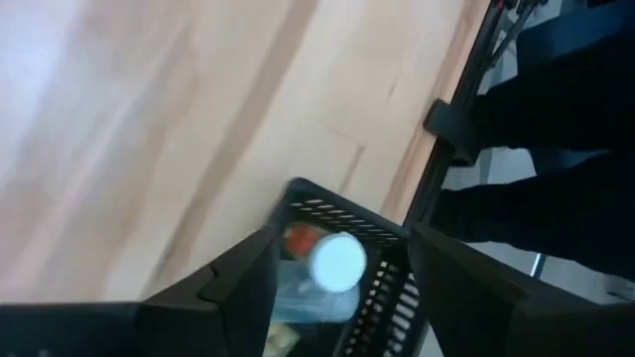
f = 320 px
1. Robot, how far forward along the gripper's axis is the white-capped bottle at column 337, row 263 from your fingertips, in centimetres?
4 cm
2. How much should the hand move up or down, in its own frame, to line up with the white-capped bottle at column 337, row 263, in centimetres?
4 cm down
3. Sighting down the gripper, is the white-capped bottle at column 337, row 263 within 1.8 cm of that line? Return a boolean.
false
